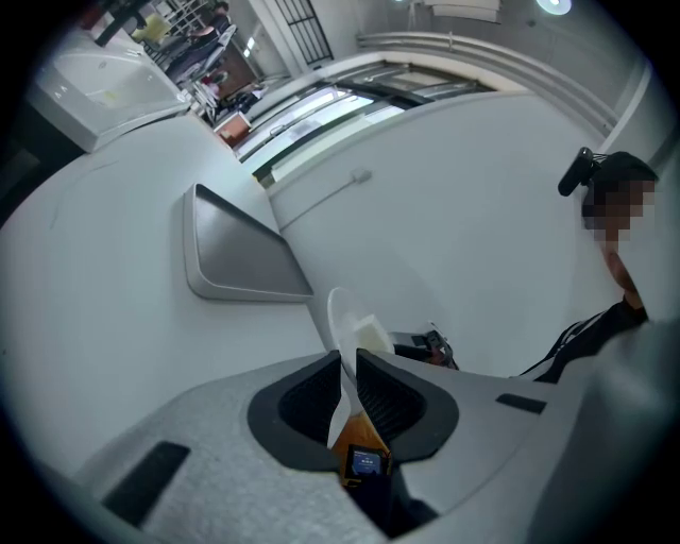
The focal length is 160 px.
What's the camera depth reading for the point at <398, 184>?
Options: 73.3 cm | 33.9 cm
73.3 cm
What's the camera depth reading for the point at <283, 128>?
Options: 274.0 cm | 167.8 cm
167.8 cm
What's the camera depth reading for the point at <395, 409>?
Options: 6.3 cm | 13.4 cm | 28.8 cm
6.3 cm
